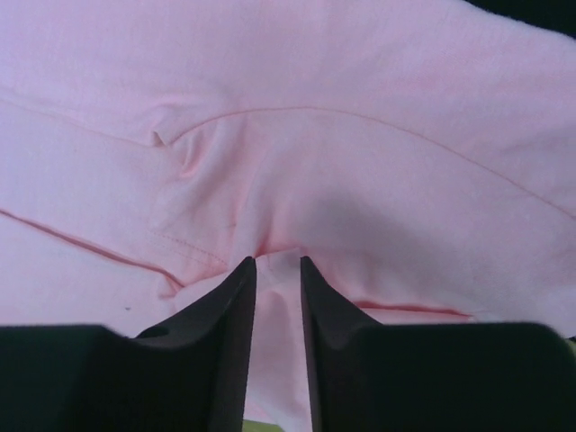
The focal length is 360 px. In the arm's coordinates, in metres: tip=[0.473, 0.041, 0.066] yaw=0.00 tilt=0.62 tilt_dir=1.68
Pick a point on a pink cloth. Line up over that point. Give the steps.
Pink cloth: at (387, 139)
Spot straight below the gripper: (283, 244)
Gap right in the picture ≈ 0.043 m
Gap up in the picture ≈ 0.051 m
Picture right, in the arm's axes = (cos(yaw), sin(yaw)) = (cos(0.00), sin(0.00)) = (1.000, 0.000)
Picture up, in the arm's axes = (-sin(yaw), cos(yaw)) = (0.000, 1.000)
Move = gap right × picture right + gap up × picture up = 0.043 × (1.000, 0.000) + 0.051 × (0.000, 1.000) = (0.043, 0.051) m
Target = tip + move = (0.473, 0.041) + (0.043, 0.051) = (0.516, 0.092) m
Distance to move = √(0.043² + 0.051²) = 0.067 m
Already lined up (within 0.02 m)? 0.067 ≥ 0.02, so no
